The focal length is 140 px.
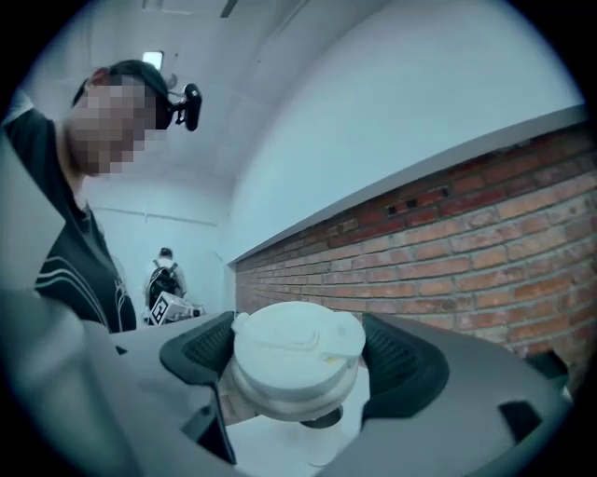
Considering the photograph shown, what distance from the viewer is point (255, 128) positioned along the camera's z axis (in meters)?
1.559

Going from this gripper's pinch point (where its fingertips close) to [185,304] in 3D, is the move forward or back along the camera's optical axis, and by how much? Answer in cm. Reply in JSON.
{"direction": "forward", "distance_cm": 15.1}

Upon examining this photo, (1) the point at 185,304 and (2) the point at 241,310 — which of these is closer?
(1) the point at 185,304

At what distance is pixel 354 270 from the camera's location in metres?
0.562

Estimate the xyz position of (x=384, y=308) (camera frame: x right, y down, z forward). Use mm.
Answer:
(311, 246, 431)

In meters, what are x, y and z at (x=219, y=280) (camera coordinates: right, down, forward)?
(-1.290, 0.657, 2.074)

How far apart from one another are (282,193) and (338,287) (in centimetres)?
63.2

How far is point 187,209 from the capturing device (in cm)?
198.9

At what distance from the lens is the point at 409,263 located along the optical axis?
392 mm

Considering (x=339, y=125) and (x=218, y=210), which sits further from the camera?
(x=218, y=210)

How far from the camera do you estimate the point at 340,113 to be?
20.05 inches

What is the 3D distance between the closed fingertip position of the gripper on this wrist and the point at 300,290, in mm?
759

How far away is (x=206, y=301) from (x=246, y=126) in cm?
262.4

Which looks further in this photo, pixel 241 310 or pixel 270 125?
pixel 241 310

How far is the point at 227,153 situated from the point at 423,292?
9.044 feet

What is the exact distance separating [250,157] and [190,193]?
1.320 m

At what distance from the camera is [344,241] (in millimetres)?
618

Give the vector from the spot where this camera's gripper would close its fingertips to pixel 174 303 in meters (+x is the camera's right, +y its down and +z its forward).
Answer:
(-0.248, 0.076, 0.113)

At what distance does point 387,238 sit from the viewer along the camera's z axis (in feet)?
1.523

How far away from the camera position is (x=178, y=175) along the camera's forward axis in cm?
195.2

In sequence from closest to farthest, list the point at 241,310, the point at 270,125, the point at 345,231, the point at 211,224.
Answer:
the point at 345,231
the point at 270,125
the point at 241,310
the point at 211,224

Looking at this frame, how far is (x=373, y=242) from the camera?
1.665ft

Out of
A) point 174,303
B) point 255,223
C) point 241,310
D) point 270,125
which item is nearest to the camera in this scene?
point 174,303

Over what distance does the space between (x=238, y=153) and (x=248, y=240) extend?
5.490ft

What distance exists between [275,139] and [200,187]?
6.331 feet

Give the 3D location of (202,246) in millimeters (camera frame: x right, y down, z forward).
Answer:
(-1574, 93, 2049)

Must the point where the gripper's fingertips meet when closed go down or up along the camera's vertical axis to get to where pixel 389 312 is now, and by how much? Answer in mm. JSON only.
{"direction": "down", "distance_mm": 202}
